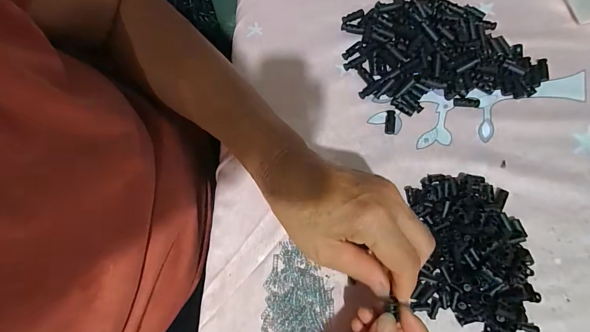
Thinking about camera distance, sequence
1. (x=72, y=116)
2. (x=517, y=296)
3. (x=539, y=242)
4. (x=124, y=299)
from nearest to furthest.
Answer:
(x=72, y=116), (x=124, y=299), (x=517, y=296), (x=539, y=242)

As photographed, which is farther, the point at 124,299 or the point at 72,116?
the point at 124,299

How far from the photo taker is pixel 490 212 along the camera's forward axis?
303 mm

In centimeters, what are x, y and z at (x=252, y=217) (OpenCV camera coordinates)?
(-4.1, 5.0, 30.7)

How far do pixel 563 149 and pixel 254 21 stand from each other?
1.165 ft

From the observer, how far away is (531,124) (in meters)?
0.34

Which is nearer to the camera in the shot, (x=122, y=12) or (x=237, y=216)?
(x=122, y=12)

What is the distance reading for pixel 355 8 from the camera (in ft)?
1.18

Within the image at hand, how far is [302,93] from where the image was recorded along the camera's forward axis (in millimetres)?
340

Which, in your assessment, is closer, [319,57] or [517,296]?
[517,296]

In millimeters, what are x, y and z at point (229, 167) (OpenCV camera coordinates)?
(-65, 2, 317)

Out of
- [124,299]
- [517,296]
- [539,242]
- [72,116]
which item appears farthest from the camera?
[539,242]

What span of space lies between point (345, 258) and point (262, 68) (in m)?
0.22

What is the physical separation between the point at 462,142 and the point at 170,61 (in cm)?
29.3

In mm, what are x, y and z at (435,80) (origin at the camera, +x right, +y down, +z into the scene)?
(147, -90, 334)

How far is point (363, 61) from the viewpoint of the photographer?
348mm

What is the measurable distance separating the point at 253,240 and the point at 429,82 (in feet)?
0.79

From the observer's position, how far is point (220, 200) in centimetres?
31.1

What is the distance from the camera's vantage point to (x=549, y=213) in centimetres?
31.5

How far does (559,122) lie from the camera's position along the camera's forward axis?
0.34 m

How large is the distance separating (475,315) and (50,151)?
34.8cm

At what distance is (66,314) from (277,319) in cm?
16.0

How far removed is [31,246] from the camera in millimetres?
186
